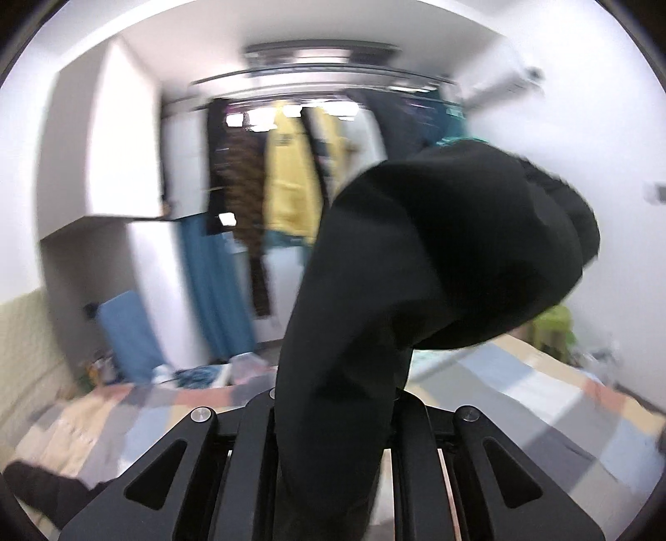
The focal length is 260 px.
| farther-by pixel [222, 345] vs pixel [156, 165] (feet) | 2 |
| pixel [191, 282] distance from viewpoint (feet) | 6 |
| pixel [304, 193] camera depth (feet) | 3 |
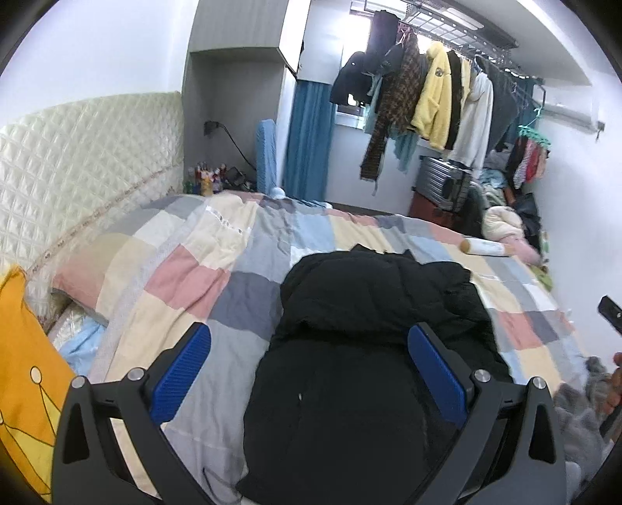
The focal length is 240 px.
| farther-by pixel [351, 159] vs pixel [250, 130] (feet) | 3 |
| pixel [201, 213] distance from viewpoint (feet) | 2 |
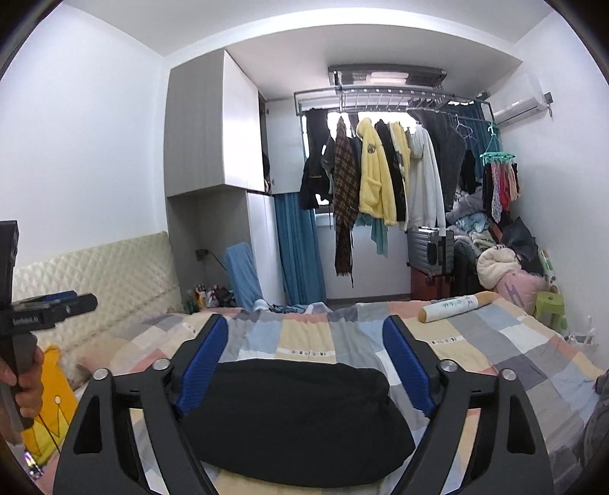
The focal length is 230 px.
| pixel [276, 327] distance from viewpoint (feet) | 3 |
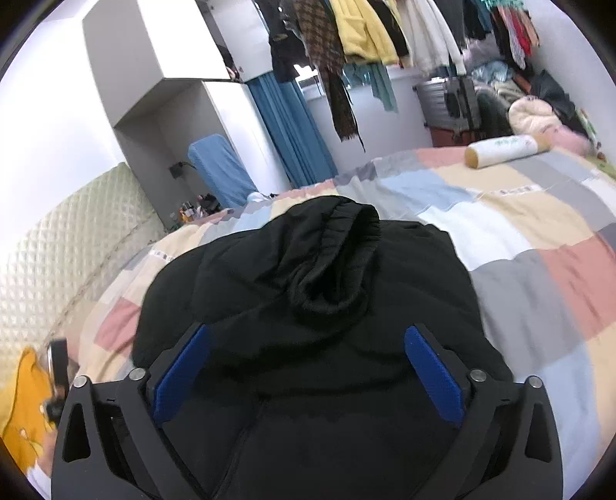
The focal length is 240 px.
| pixel [153, 189] distance from viewpoint (feet) | 4 |
